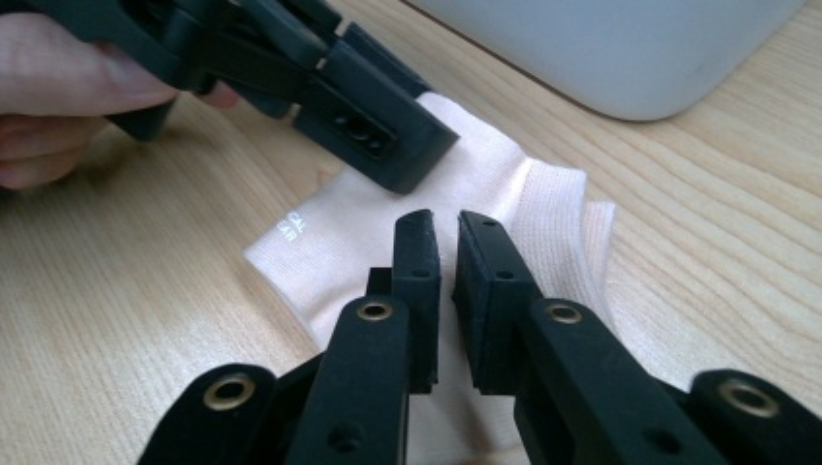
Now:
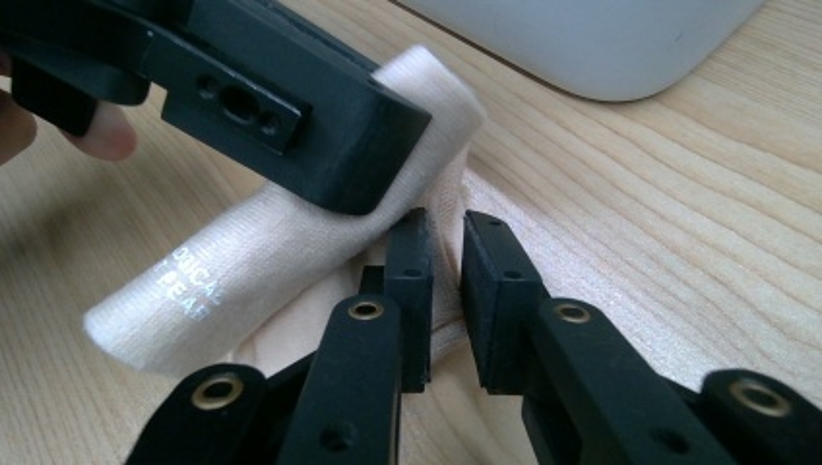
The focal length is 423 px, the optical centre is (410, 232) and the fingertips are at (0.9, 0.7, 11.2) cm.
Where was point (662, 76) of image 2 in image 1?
[676, 102]
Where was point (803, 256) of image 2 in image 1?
[797, 262]
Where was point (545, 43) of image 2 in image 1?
[577, 65]
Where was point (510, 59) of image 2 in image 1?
[540, 76]
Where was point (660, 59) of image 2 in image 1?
[679, 86]
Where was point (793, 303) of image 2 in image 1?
[789, 299]
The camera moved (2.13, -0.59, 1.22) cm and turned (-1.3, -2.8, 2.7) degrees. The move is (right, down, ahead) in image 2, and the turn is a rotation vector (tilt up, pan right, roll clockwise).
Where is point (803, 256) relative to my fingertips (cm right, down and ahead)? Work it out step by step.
In image 1: (797, 262)
Lens distortion: small
Without the rotation = (797, 262) rotated by (1.3, 2.8, -2.7) degrees = (837, 234)
Disparity in x = 837 − 803 = 34 px
Pixels from centre = 837 − 410 = 427 px
Depth = (focal length × move right − pixels from centre × move ahead) ÷ disparity = (423 × 2.13 − 427 × 1.22) ÷ 34 = (900.99 − 520.94) ÷ 34 = 380.05 ÷ 34 = 11.2 cm
Right of the camera = (x − centre x) × depth ÷ focal length = (803 − 410) × 11.2 ÷ 423 = 10.4 cm
Down from the camera = (y − centre y) × depth ÷ focal length = (256 − 232) × 11.2 ÷ 423 = 0.6 cm
From the fingertips = (right, down, depth) − fingertips = (10.4, 0.6, 11.2) − (0.9, 0.7, 11.2) = (9.5, -0.1, 0.0) cm
Between the fingers? no
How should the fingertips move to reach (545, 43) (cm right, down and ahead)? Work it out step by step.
In image 1: (577, 65)
Lens distortion: small
Without the rotation = (577, 65) rotated by (1.3, 2.8, -2.7) degrees = (595, 42)
Disparity in x = 595 − 545 = 50 px
Pixels from centre = 595 − 410 = 185 px
Depth = (focal length × move right − pixels from centre × move ahead) ÷ disparity = (423 × 2.13 − 185 × 1.22) ÷ 50 = (900.99 − 225.7) ÷ 50 = 675.29 ÷ 50 = 13.5 cm
Right of the camera = (x − centre x) × depth ÷ focal length = (545 − 410) × 13.5 ÷ 423 = 4.3 cm
Down from the camera = (y − centre y) × depth ÷ focal length = (43 − 232) × 13.5 ÷ 423 = -6.0 cm
From the fingertips = (right, down, depth) − fingertips = (4.3, -6.0, 13.5) − (0.9, 0.7, 11.2) = (3.4, -6.7, 2.3) cm
Between the fingers? no
